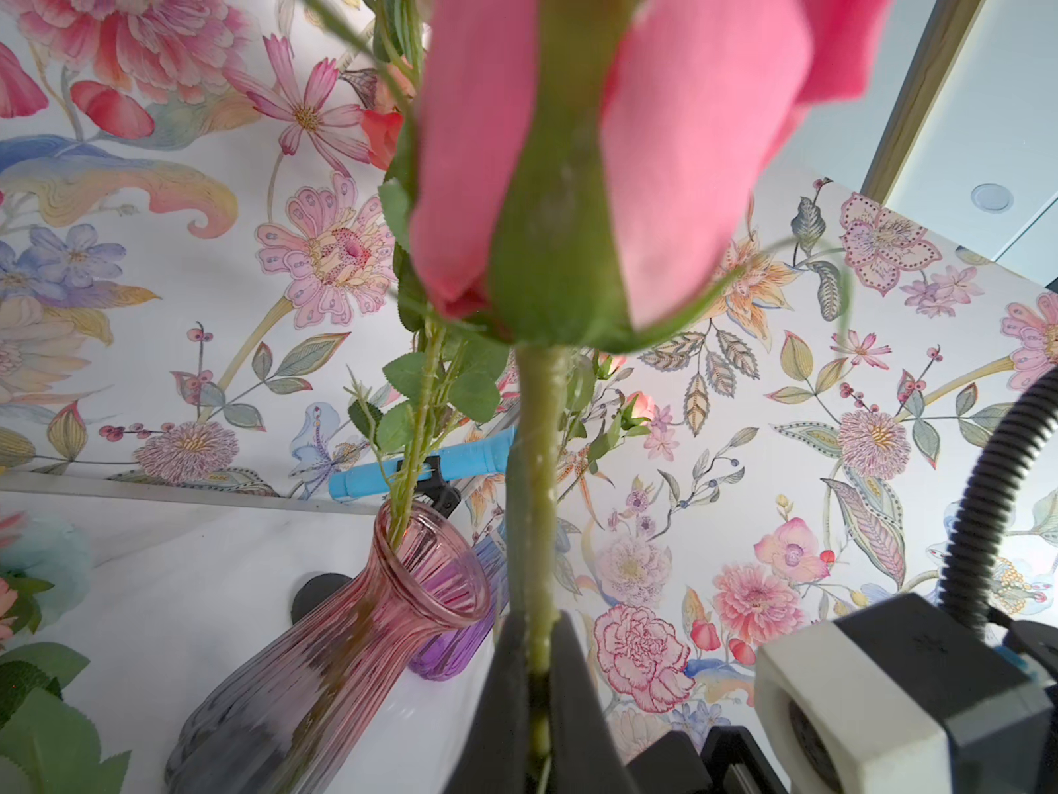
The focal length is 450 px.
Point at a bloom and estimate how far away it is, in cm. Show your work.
Location: (641, 654)
Endpoints: (608, 682), (675, 635)
Apparent span = sqrt((675 - 608)**2 + (682 - 635)**2) = 82 px
Physical span ~ 12.8 cm
Distance from the camera = focal length * physical span / apparent span = 450 * 12.8 / 82 = 70.2 cm
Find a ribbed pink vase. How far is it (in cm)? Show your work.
Location: (270, 737)
Endpoints: (283, 634), (372, 716)
Apparent span = sqrt((372 - 283)**2 + (716 - 634)**2) = 121 px
Physical span ~ 7.9 cm
Distance from the camera = focal length * physical span / apparent span = 450 * 7.9 / 121 = 29.4 cm
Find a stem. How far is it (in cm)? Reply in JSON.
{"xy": [284, 307], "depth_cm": 44.2}
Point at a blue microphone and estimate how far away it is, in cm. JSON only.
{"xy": [473, 458], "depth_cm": 46.7}
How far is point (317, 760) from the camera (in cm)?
28.4
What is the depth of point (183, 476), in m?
0.485
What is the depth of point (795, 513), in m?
0.685
